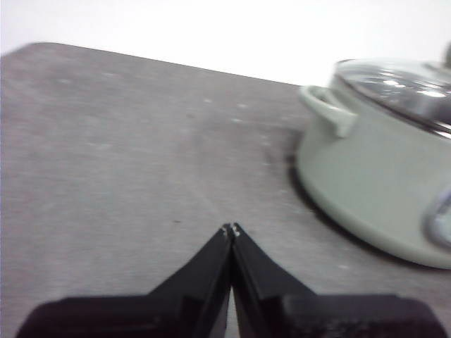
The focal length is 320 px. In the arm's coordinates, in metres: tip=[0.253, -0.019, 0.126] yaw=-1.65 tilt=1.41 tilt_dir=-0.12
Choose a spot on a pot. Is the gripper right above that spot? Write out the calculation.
Pot: pixel (380, 177)
Where the gripper would land: below the picture
Error right in the picture ≈ 0.141 m
Error up in the picture ≈ 0.140 m
Picture right, in the arm's axes = (cos(yaw), sin(yaw)) = (cos(-1.65), sin(-1.65)) = (-0.079, -0.997)
Picture up, in the arm's axes = (-sin(yaw), cos(yaw)) = (0.997, -0.079)
Move = error right × picture right + error up × picture up = 0.141 × (-0.079, -0.997) + 0.140 × (0.997, -0.079) = (0.128, -0.152) m
Goal = tip + move = (0.253, -0.019) + (0.128, -0.152) = (0.381, -0.171) m
Distance to move = √(0.128² + (-0.152)²) = 0.199 m
Lined up (within 0.02 m)? 0.199 ≥ 0.02, so no
